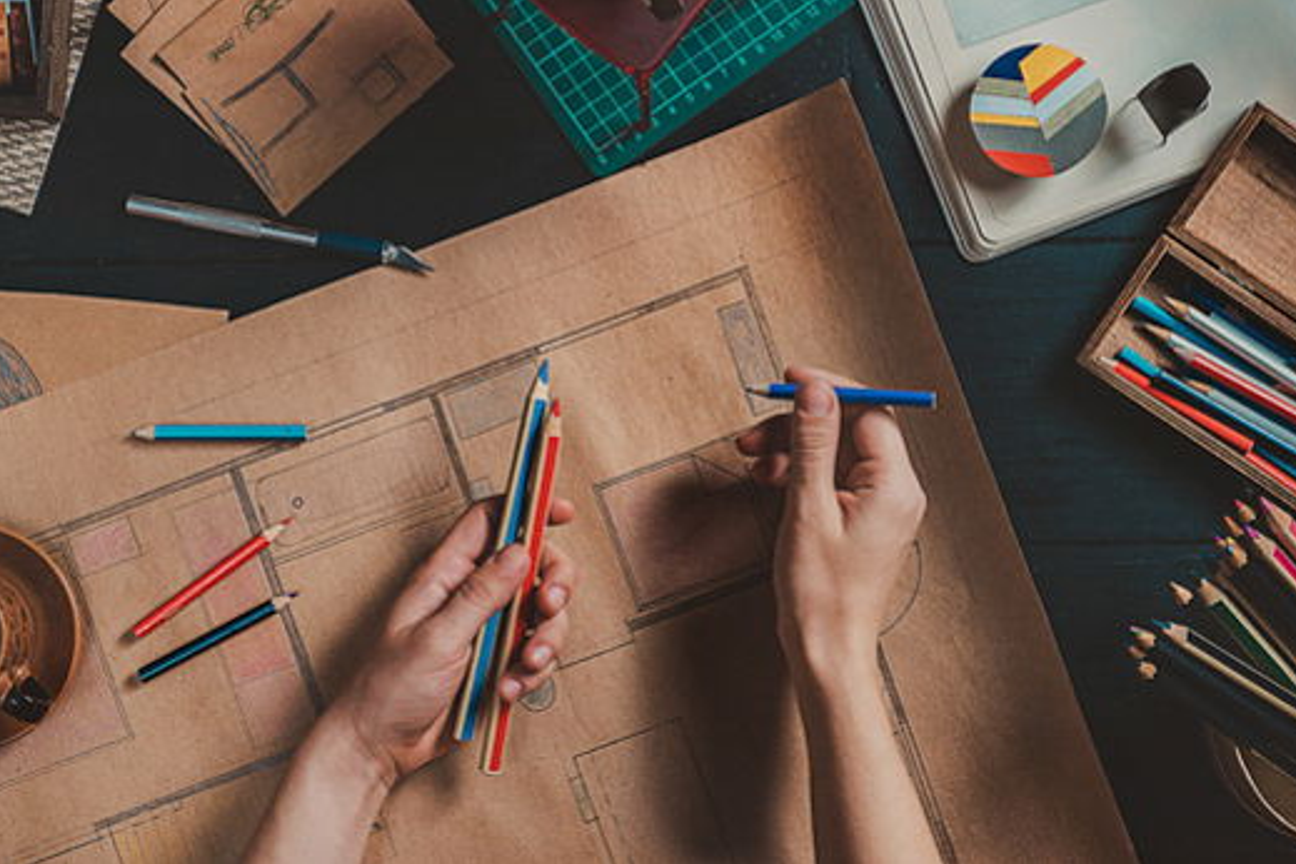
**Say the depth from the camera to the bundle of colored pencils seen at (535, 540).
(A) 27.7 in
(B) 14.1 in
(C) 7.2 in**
A

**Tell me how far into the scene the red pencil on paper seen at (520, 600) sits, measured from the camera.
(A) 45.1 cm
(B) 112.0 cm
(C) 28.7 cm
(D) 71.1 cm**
D

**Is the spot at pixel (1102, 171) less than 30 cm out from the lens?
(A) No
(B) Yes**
A

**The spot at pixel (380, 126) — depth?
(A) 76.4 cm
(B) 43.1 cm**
A

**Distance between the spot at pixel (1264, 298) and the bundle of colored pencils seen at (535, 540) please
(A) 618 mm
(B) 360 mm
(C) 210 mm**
B

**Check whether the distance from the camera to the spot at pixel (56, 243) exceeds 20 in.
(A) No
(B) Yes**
B

